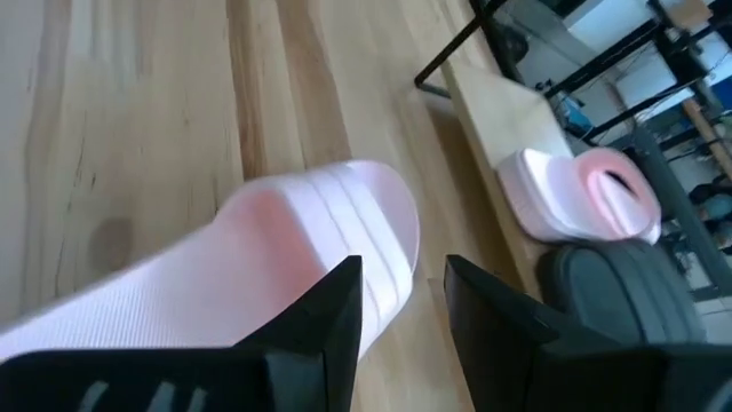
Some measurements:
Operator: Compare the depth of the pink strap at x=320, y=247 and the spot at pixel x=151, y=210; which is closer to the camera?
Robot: the pink strap at x=320, y=247
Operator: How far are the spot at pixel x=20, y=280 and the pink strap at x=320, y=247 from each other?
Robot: approx. 0.120 metres
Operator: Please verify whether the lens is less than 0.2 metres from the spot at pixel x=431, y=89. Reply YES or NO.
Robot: NO
